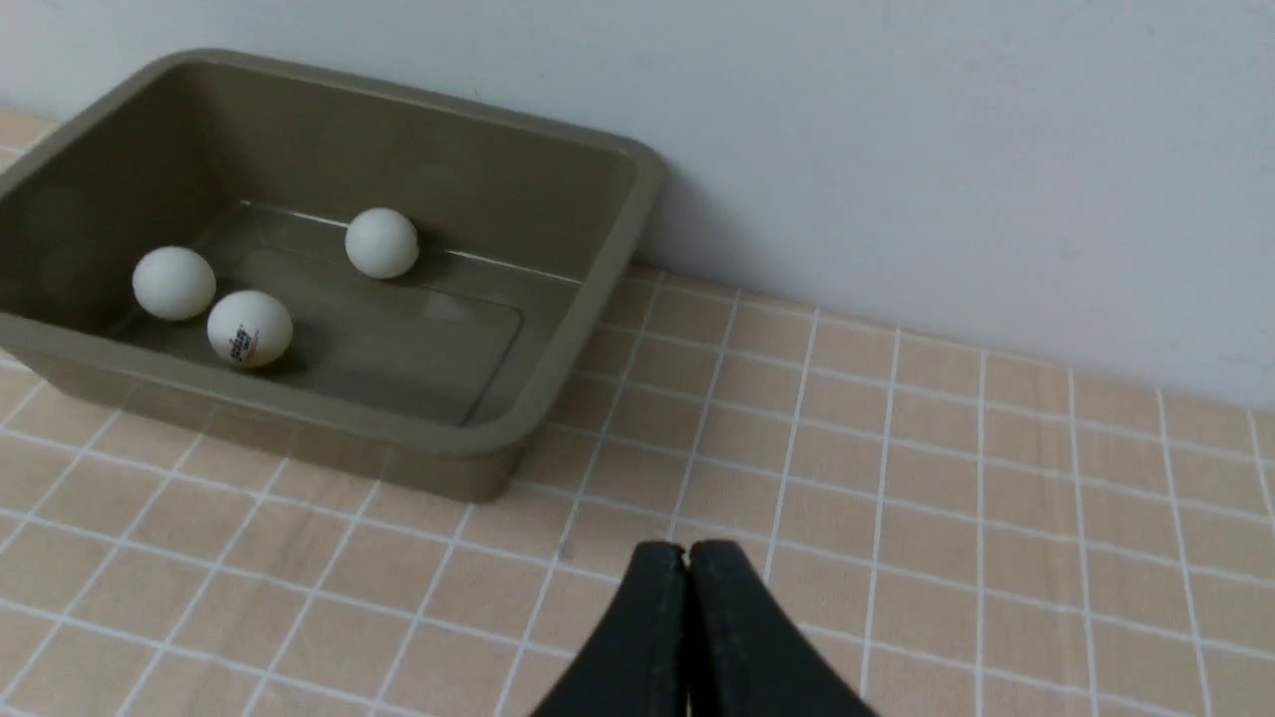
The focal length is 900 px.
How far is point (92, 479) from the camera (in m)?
0.437
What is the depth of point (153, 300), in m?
0.484
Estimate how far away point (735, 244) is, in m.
0.537
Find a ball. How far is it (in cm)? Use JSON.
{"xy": [174, 282], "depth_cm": 48.4}
